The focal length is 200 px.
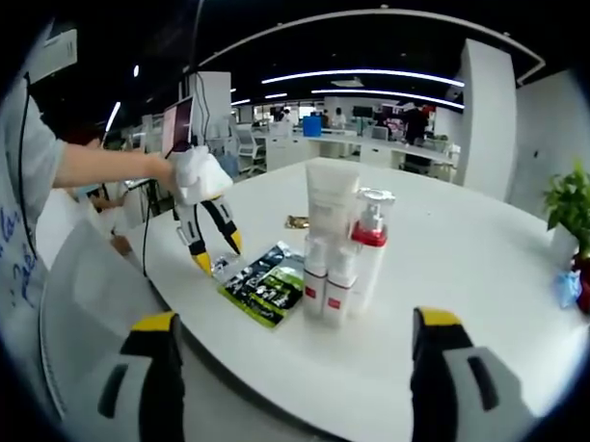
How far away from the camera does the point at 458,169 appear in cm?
206.5

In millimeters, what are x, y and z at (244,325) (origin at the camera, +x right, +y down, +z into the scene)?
(-66, 136, 232)

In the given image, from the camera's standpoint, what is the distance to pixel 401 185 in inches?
29.80

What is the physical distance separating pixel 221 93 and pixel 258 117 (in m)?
1.433

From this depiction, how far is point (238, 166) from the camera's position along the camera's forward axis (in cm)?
358.2

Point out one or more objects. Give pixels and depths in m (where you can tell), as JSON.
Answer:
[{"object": "potted plant", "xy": [576, 217]}, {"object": "white tube", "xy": [331, 210], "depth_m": 0.205}, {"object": "pump bottle", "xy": [369, 246], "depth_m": 0.189}]

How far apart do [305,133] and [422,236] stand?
286.3cm

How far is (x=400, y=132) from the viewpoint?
339.6 centimetres

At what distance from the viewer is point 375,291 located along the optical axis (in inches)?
10.95

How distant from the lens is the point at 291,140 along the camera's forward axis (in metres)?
2.862

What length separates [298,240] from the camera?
0.416m

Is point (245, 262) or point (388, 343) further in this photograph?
point (245, 262)

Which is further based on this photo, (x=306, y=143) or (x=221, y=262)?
(x=306, y=143)

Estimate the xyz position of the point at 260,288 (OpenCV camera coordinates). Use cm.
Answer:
(-5.2, 10.2, 29.1)

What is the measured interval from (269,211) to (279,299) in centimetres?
30.8

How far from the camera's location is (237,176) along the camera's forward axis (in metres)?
3.506

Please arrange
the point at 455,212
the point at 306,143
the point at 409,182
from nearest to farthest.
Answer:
the point at 455,212 < the point at 409,182 < the point at 306,143

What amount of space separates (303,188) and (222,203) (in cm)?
42.5
